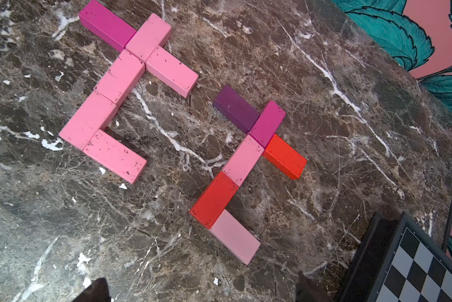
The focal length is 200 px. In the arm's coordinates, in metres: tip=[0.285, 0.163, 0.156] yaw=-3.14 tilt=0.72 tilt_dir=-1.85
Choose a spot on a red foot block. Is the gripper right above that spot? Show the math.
Red foot block: at (220, 191)
Spot straight below the gripper: (171, 248)
Gap right in the image ≈ 0.054 m
Gap up in the image ≈ 0.062 m
Image right, in the arm's axes = (cos(yaw), sin(yaw)) = (cos(-3.14), sin(-3.14)) = (-1.000, -0.002)
Image up, in the arm's axes = (-sin(yaw), cos(yaw)) = (0.002, -1.000)
Move = gap right × image right + gap up × image up = 0.054 × (-1.000, -0.002) + 0.062 × (0.002, -1.000) = (-0.054, -0.062) m
Target = tip + move = (0.285, 0.163) + (-0.054, -0.062) = (0.231, 0.101) m
Length of the move = √((-0.054)² + (-0.062)²) = 0.082 m
Lined up (within 0.02 m)? 0.082 ≥ 0.02, so no
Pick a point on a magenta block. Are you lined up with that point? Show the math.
Magenta block: at (98, 19)
Spot straight below the gripper: (171, 248)
Gap right in the image ≈ -0.100 m
Gap up in the image ≈ 0.244 m
Image right, in the arm's axes = (cos(yaw), sin(yaw)) = (cos(-3.14), sin(-3.14)) = (-1.000, -0.002)
Image up, in the arm's axes = (-sin(yaw), cos(yaw)) = (0.002, -1.000)
Move = gap right × image right + gap up × image up = -0.100 × (-1.000, -0.002) + 0.244 × (0.002, -1.000) = (0.100, -0.244) m
Target = tip + move = (0.285, 0.163) + (0.100, -0.244) = (0.385, -0.081) m
Length of the move = √(0.100² + (-0.244)²) = 0.264 m
Lined up (within 0.02 m)? 0.264 ≥ 0.02, so no
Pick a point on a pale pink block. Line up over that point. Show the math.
Pale pink block: at (164, 65)
Spot straight below the gripper: (171, 248)
Gap right in the image ≈ -0.021 m
Gap up in the image ≈ 0.203 m
Image right, in the arm's axes = (cos(yaw), sin(yaw)) = (cos(-3.14), sin(-3.14)) = (-1.000, -0.002)
Image up, in the arm's axes = (-sin(yaw), cos(yaw)) = (0.002, -1.000)
Move = gap right × image right + gap up × image up = -0.021 × (-1.000, -0.002) + 0.203 × (0.002, -1.000) = (0.021, -0.203) m
Target = tip + move = (0.285, 0.163) + (0.021, -0.203) = (0.306, -0.040) m
Length of the move = √(0.021² + (-0.203)²) = 0.204 m
Lined up before the move (within 0.02 m)? 0.204 ≥ 0.02, so no
